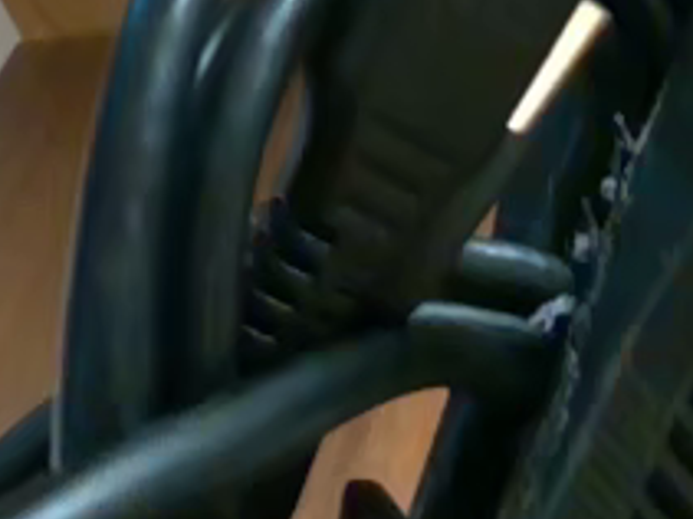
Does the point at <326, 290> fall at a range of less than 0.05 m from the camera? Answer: no
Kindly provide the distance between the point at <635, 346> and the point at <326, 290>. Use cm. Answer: 3.2
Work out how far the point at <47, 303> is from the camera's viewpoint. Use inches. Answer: 29.3
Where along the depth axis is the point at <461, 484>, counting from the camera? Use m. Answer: 0.118
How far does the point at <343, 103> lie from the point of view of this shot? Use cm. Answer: 9.6
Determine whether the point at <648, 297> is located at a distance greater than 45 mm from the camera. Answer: yes
